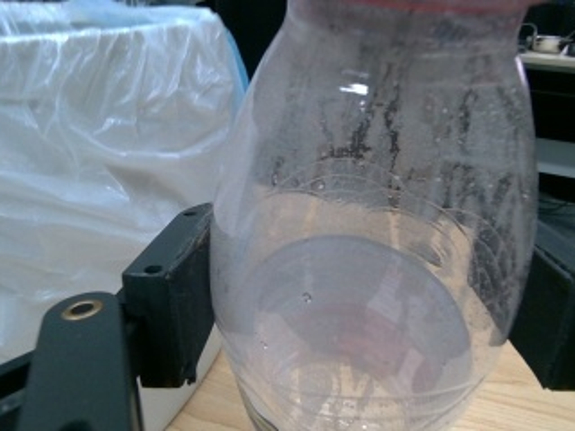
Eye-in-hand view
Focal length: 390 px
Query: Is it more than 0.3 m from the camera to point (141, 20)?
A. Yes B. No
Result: B
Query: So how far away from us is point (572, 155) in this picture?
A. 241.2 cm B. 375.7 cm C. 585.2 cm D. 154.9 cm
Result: D
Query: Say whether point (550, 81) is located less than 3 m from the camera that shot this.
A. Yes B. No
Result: A
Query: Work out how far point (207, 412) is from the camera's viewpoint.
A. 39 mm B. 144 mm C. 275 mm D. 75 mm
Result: C
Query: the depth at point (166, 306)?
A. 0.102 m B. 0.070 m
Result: B
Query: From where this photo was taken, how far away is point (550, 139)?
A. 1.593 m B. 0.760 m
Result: A
